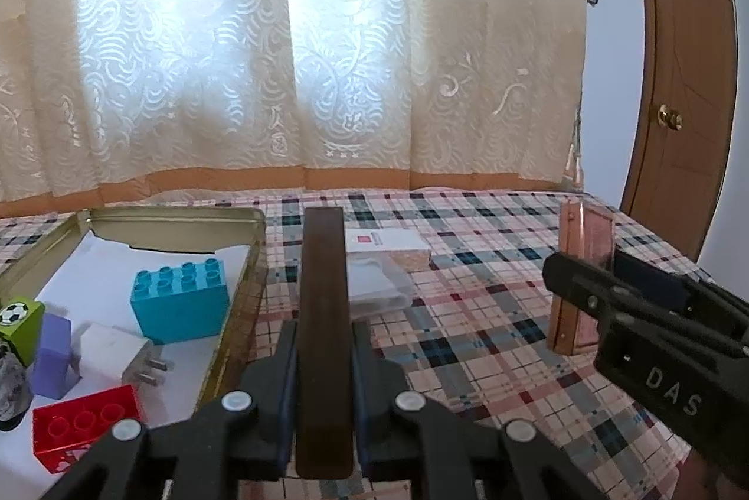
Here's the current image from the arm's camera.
Prompt: Taking horizontal pixel position as a number rising toward the right, does the dark wooden slat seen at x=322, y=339 score higher than the blue block seen at x=178, y=305?
Response: yes

Prompt: If the dark wooden slat were pushed sideways until it fit snugly against the blue block seen at x=178, y=305, which way would it travel in the photo, left or right?
Response: left

Prompt: In a camera frame with z pointing forward, is the z-offset from the red block seen at x=66, y=427 to the blue block seen at x=178, y=305 negative or positive?
Response: positive

